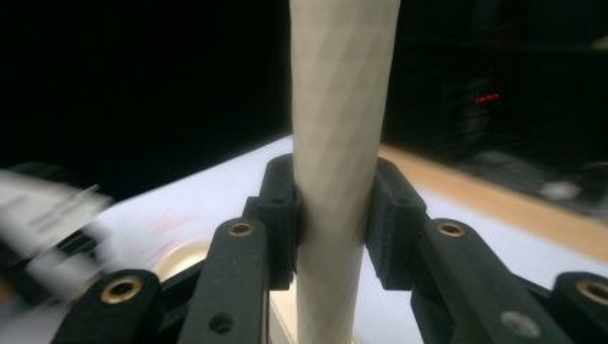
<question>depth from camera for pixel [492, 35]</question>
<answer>~1590mm</answer>
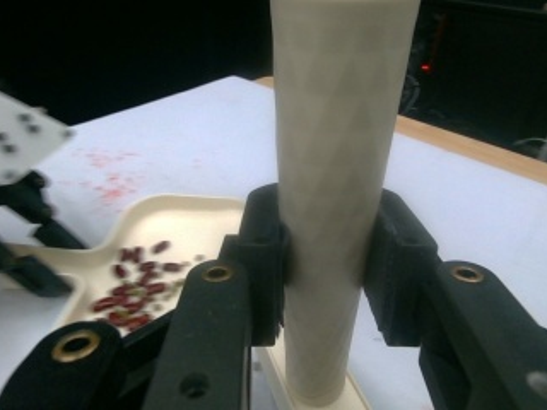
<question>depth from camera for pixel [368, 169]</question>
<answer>~73mm</answer>
